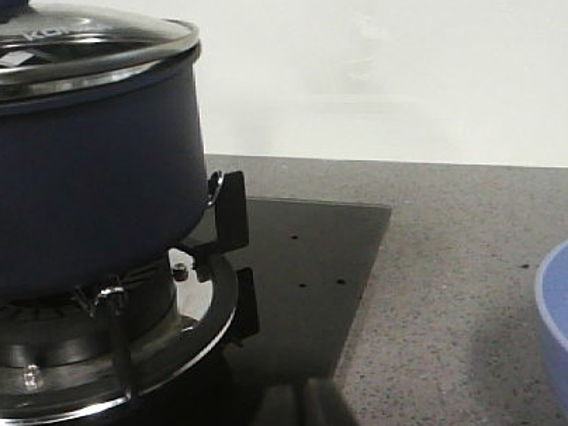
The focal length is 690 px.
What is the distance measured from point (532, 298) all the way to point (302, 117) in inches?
11.37

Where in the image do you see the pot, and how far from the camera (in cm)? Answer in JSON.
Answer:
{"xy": [24, 179], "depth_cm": 26.7}

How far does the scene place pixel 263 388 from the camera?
0.317 meters

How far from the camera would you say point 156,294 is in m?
0.357

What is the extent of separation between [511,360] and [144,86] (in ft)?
0.701

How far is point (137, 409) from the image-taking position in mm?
311

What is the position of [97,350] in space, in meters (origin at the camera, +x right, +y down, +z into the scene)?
(-0.090, 0.067, 0.333)

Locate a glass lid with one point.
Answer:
[18, 45]

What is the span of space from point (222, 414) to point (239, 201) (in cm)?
14.4

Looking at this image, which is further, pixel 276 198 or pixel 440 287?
pixel 276 198

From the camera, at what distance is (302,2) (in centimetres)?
56.8

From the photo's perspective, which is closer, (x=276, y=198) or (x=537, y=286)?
(x=537, y=286)

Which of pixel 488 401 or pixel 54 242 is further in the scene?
pixel 488 401

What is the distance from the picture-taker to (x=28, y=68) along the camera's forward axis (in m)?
0.258

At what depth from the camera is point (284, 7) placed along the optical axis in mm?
573

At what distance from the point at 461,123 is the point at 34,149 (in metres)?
0.396

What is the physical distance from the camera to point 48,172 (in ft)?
0.884

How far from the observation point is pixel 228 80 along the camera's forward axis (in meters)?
0.612

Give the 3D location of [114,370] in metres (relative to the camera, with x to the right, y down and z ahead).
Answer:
(-0.078, 0.073, 0.319)
